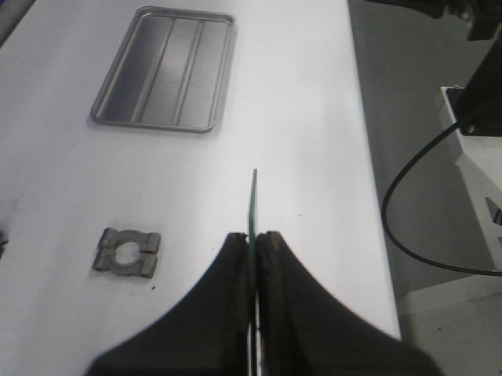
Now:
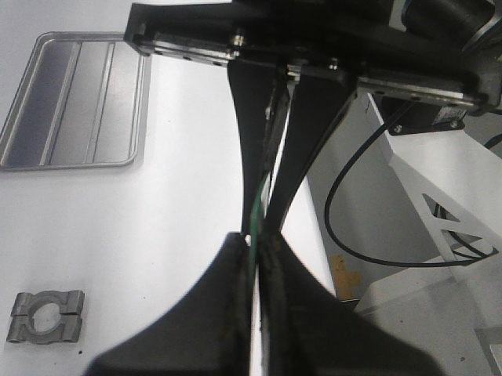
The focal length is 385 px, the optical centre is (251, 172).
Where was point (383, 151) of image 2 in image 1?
[451, 150]
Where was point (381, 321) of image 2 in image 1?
[419, 328]
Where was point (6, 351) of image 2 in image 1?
[90, 276]
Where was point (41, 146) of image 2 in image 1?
[134, 105]
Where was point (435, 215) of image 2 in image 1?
[495, 221]
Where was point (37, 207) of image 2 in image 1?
[126, 158]
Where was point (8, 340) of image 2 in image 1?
[93, 266]
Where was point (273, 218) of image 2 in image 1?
moved
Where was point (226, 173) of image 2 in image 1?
[295, 152]
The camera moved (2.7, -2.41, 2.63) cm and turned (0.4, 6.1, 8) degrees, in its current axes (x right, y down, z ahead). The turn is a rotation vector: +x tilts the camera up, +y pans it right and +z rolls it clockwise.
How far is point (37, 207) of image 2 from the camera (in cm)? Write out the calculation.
Match in image 1: (126, 158)
Lens distortion: small
With the camera's turn undone = (126, 158) rotated by (-0.4, -6.1, -8) degrees = (78, 181)
Parallax in x = 78 − 37 = 41 px
Pixels from centre = 78 − 251 = -173 px
Depth = (focal length × move right − pixels from centre × move ahead) ÷ parallax = (385 × 2.7 − (-173) × 2.63) ÷ 41 = (1039.5 − (-454.99)) ÷ 41 = 1494.49 ÷ 41 = 36.5 cm
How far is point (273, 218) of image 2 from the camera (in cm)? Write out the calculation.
Match in image 1: it moved, so can't triangulate
Estimated depth ≈ 17.2 cm
